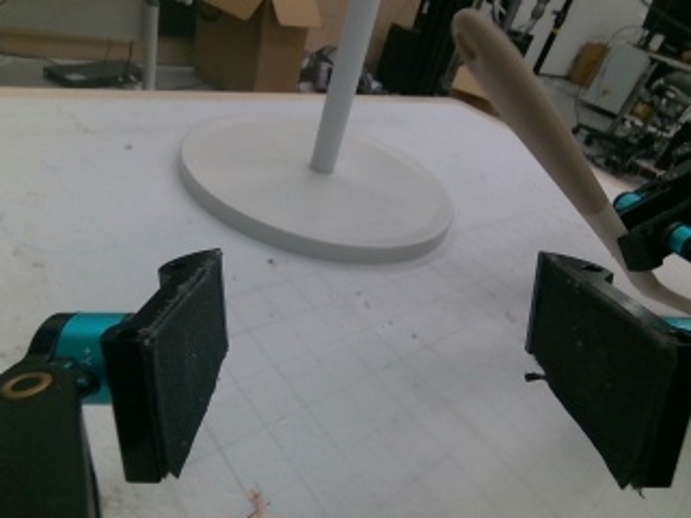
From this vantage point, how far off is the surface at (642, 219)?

About 10.3 inches.

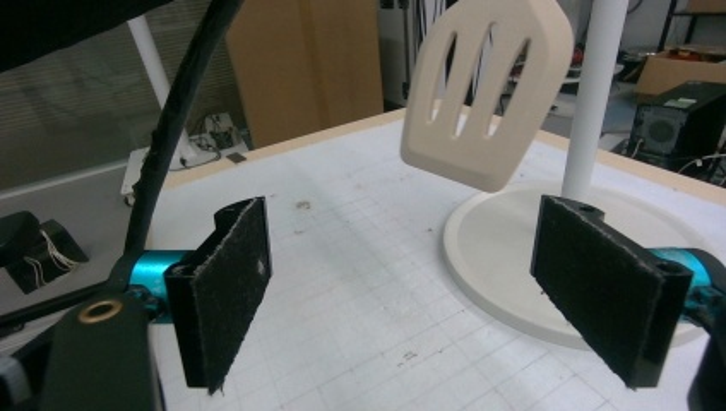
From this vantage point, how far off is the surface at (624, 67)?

About 106.3 inches.

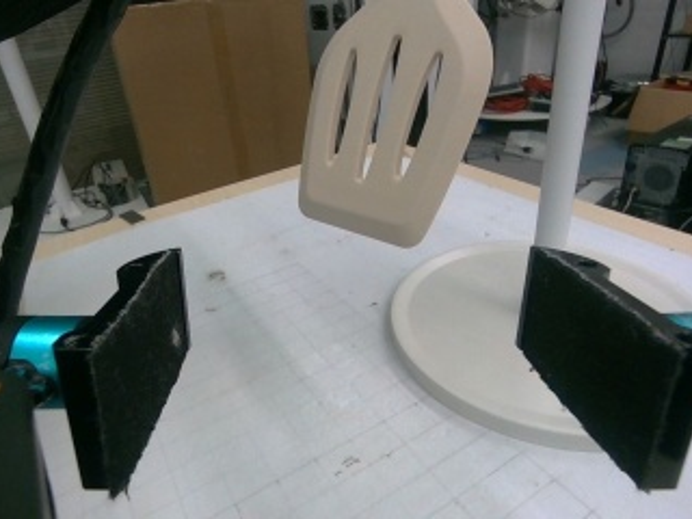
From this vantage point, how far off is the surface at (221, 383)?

About 12.3 inches.

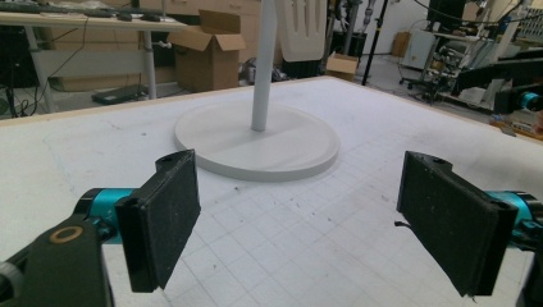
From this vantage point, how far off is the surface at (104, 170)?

About 10.4 inches.

